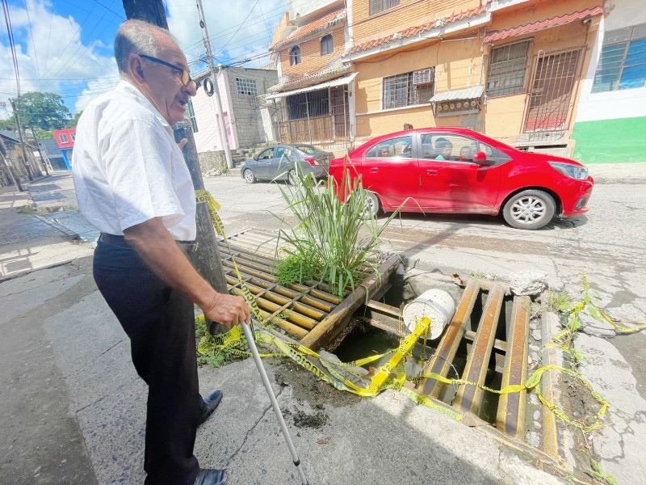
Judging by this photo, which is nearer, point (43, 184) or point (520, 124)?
point (520, 124)

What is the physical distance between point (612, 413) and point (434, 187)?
350cm

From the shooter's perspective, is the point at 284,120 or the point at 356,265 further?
the point at 284,120

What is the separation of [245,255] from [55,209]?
29.1ft

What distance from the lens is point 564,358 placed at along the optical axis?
1.82 m

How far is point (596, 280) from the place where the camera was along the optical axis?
8.96 feet

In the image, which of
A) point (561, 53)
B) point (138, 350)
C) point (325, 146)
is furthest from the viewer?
point (325, 146)

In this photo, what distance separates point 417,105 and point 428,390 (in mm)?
10568

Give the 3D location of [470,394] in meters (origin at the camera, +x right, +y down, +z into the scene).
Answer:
(0.91, 0.94, 1.75)

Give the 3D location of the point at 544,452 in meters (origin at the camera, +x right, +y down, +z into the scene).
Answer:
(1.00, 0.94, 1.27)

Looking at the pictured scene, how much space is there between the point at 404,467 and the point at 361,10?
13935 mm

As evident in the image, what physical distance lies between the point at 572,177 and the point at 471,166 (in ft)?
4.17

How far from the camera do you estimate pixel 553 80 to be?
7.95m

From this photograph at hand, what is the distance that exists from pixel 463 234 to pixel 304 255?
2673mm

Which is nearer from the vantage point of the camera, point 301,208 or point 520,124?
point 301,208

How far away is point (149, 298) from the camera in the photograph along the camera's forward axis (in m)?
1.07

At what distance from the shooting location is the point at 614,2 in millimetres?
6797

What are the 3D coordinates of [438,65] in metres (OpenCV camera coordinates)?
(3.90, -5.96, 9.50)

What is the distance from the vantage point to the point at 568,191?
382 cm

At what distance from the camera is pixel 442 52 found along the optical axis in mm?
9359

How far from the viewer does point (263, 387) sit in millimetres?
1730

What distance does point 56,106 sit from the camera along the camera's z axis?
53094 mm

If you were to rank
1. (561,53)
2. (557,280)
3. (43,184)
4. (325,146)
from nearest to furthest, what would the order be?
(557,280) → (561,53) → (325,146) → (43,184)
